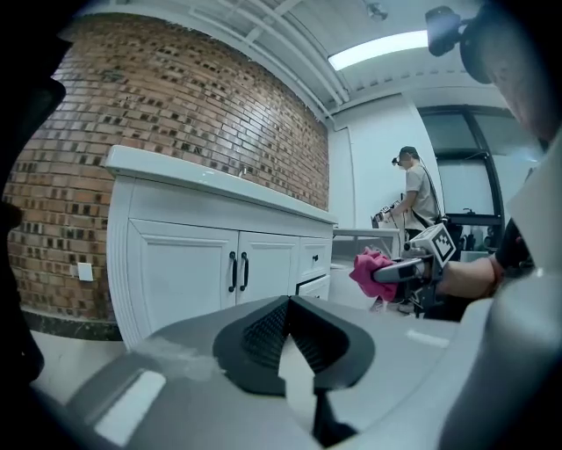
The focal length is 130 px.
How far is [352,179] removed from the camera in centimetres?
161.3

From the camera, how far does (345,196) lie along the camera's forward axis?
65.33 inches

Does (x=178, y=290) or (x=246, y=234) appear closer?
(x=178, y=290)

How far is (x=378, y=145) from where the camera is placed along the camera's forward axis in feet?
4.549

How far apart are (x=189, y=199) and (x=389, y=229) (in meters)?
1.134

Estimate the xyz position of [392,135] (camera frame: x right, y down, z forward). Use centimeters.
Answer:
(142.2, -122.1, 126.6)

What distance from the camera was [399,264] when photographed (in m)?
0.176

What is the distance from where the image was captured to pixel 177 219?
267mm

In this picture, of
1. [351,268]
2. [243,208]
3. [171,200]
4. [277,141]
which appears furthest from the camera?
[277,141]

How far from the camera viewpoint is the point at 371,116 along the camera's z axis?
141.3 centimetres

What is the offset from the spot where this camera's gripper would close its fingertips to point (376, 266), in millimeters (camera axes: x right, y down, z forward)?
(139, 10, 75)

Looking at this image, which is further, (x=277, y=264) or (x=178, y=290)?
(x=277, y=264)

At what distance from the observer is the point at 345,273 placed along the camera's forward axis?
87.9 centimetres

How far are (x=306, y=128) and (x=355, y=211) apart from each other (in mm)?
1226

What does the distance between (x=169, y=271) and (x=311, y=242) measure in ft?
1.923

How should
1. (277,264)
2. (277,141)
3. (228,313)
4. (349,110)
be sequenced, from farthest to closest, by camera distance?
(349,110) → (277,141) → (277,264) → (228,313)

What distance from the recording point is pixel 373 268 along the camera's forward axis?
186 mm

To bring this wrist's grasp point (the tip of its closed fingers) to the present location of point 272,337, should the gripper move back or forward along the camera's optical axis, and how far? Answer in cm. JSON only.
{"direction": "back", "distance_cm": 3.3}

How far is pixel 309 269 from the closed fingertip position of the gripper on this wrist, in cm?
58.6

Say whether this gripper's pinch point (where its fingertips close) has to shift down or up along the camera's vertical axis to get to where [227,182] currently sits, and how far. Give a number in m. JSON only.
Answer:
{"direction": "up", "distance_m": 0.170}

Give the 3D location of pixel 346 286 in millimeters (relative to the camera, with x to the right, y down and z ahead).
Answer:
(447, 429, 873)

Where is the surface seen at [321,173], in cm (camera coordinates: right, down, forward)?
(49.8, -73.2, 169.3)

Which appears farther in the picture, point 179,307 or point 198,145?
point 198,145

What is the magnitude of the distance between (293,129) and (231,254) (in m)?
1.493

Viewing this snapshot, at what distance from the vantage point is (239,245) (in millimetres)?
390

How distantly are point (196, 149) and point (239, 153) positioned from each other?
300 millimetres

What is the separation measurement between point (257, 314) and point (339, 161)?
211.8 cm
